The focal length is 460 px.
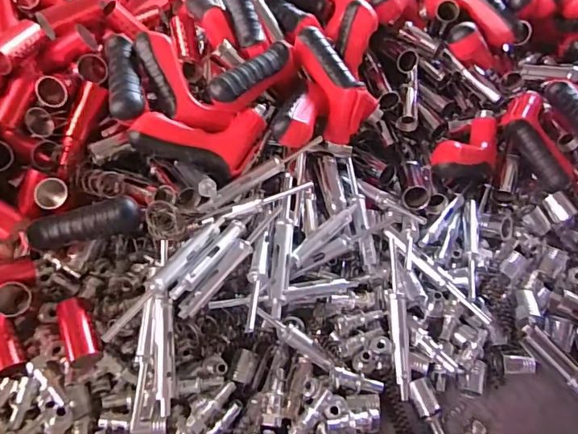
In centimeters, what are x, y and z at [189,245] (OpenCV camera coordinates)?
(-9.3, 2.8, 44.5)

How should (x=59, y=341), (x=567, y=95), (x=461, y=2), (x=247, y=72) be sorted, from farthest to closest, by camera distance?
(x=461, y=2) → (x=567, y=95) → (x=247, y=72) → (x=59, y=341)

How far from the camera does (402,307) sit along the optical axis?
461mm

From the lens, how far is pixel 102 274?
0.495 meters

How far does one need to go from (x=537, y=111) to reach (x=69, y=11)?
572mm

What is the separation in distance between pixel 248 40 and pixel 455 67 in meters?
0.300

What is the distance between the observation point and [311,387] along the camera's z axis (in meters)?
0.438

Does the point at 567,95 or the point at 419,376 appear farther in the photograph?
the point at 567,95

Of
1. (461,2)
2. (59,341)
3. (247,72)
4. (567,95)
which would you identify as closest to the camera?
(59,341)

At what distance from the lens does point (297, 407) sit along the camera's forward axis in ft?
1.465

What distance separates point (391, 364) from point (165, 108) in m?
0.357

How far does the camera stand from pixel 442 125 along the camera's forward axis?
24.21 inches

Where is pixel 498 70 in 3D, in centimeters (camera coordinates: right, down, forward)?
(29.6, -20.6, 64.1)

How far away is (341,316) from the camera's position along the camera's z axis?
0.472 metres

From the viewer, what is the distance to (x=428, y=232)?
0.505 meters

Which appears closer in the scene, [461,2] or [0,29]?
[0,29]

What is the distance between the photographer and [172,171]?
20.25 inches

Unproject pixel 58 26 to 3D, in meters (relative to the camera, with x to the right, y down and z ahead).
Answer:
(-0.247, -0.205, 0.517)

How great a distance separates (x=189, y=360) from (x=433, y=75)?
49.4 cm

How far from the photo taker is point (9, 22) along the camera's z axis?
1.670 feet

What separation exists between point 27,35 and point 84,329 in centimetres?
30.6

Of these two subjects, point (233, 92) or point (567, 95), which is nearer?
point (233, 92)

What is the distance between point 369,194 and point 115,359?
322mm
